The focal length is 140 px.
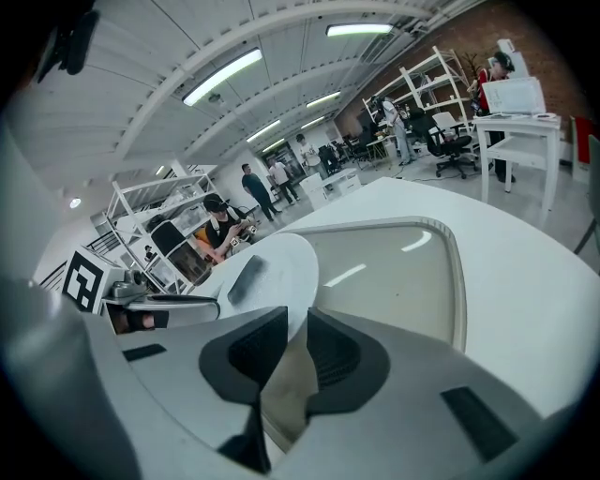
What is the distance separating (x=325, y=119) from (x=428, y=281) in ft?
21.33

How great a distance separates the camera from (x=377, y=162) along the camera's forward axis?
11.555ft

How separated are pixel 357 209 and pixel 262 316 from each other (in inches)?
10.41

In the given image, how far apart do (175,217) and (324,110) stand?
600.3cm

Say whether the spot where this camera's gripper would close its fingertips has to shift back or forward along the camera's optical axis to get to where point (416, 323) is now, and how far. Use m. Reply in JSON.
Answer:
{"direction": "back", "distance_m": 0.029}

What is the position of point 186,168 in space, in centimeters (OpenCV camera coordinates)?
(-266.1, -164.9, 262.6)

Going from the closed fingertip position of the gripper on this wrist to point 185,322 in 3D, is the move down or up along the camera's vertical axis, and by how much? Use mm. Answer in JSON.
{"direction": "down", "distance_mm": 38}

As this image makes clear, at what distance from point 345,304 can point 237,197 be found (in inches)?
217.43

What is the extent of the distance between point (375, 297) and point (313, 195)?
7.974ft

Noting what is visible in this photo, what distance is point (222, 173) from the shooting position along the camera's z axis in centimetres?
454.3

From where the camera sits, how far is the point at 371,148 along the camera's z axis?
3.14 m

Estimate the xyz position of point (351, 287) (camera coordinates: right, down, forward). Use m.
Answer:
(0.054, 0.051, 0.138)

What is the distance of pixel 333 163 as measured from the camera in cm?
464.5

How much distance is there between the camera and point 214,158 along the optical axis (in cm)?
402.1

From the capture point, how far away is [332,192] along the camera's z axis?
2.65 m

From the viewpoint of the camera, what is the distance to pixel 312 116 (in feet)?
14.39

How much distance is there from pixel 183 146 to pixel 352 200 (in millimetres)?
4223

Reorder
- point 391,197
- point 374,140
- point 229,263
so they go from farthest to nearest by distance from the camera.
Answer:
point 374,140 > point 229,263 > point 391,197

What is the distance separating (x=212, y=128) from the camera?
2.57 meters

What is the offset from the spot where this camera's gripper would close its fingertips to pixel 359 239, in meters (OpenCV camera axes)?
(0.093, -0.051, 0.086)

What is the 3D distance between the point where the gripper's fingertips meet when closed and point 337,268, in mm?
85

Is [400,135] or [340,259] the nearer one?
[340,259]

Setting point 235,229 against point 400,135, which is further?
point 400,135

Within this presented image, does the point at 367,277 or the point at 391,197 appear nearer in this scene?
the point at 367,277

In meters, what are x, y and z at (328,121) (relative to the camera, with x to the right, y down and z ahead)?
(1.161, -4.573, 4.576)

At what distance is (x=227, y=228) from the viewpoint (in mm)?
1441

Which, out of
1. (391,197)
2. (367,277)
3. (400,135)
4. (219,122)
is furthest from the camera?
(219,122)
